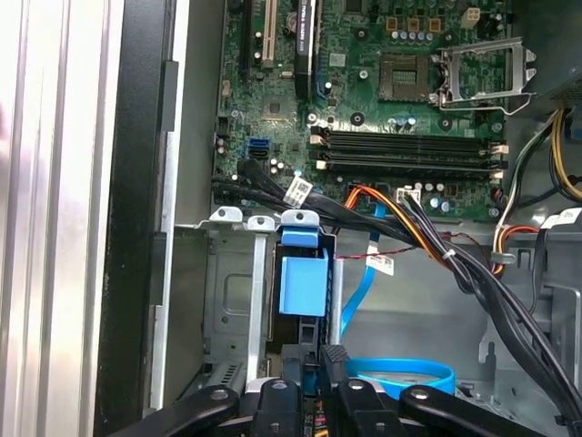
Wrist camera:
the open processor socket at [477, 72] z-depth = 30.5 cm
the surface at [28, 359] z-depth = 32.9 cm
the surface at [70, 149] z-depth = 33.7 cm
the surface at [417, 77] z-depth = 30.5 cm
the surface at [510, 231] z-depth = 27.9 cm
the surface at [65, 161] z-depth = 33.7 cm
